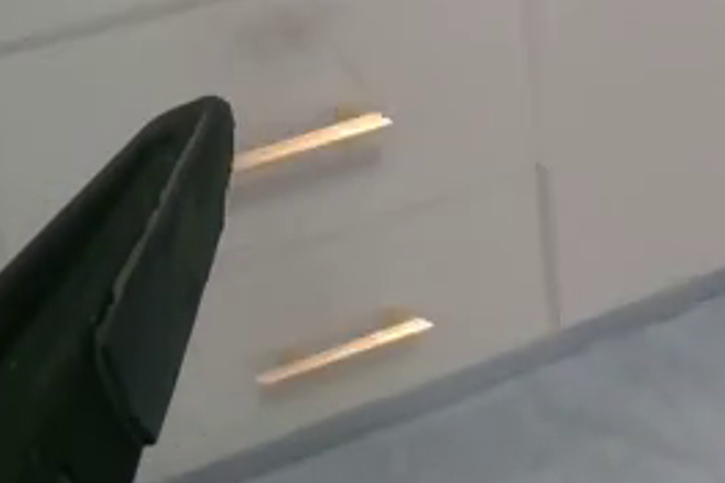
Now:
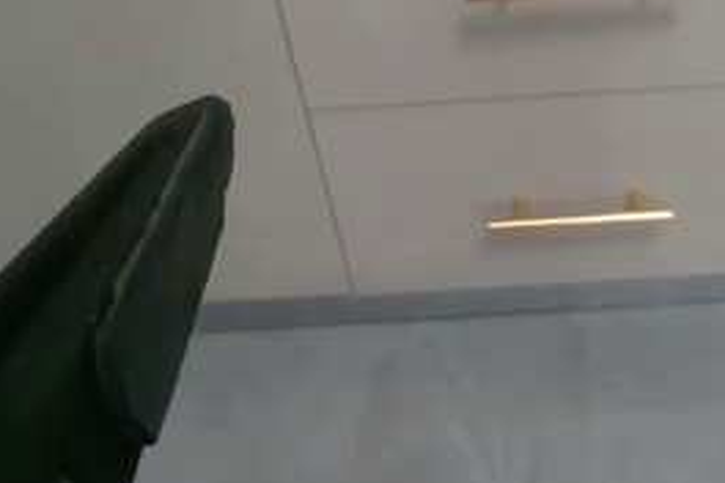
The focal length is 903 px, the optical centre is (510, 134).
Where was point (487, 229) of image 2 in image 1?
[261, 384]
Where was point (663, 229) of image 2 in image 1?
[424, 337]
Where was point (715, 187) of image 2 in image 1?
[461, 286]
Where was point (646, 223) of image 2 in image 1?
[410, 337]
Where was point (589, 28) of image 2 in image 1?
[306, 183]
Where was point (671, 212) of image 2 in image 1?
[428, 321]
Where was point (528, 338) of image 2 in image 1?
[329, 477]
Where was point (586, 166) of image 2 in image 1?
[339, 301]
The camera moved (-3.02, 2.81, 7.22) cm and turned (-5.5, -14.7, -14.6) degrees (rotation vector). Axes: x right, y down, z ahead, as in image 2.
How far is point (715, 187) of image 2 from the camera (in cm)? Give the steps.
In image 1: (461, 286)
Lens distortion: small
With the camera's turn undone = (461, 286) rotated by (5.5, 14.7, 14.6) degrees = (666, 212)
Parallax in x = 666 - 715 = -49 px
Pixels from centre = 666 - 510 = 156 px
Depth = (focal length * move right - pixels from centre * move ahead) / parallax = (903 * (-3.02) - 156 * 7.22) / (-49) = (-2727.06 - 1126.32) / (-49) = -3853.38 / (-49) = 78.6 cm
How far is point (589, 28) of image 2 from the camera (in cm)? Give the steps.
In image 1: (306, 183)
Lens distortion: small
With the camera's turn undone = (306, 183) rotated by (5.5, 14.7, 14.6) degrees = (544, 74)
Parallax in y = 74 - 28 = 46 px
Pixels from centre = 74 - 134 = -60 px
Depth = (focal length * move down - pixels from centre * move ahead) / parallax = (903 * 2.81 - (-60) * 7.22) / 46 = (2537.43 - (-433.2)) / 46 = 2970.63 / 46 = 64.6 cm
